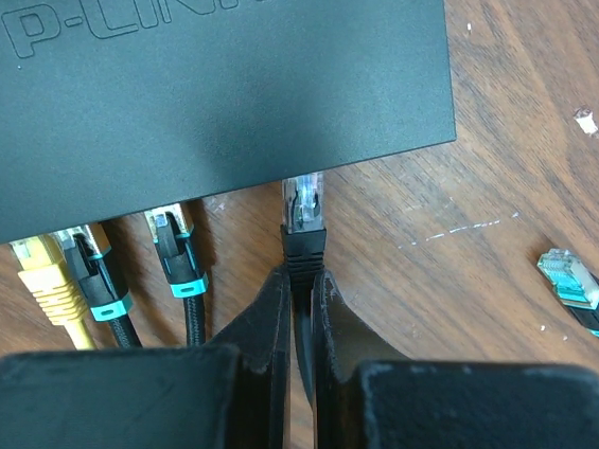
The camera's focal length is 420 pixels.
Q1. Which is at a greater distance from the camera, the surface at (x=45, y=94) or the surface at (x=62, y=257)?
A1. surface at (x=62, y=257)

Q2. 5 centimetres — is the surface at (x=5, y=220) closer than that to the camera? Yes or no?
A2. No

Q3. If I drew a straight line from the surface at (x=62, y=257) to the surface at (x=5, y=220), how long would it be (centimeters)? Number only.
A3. 2.3

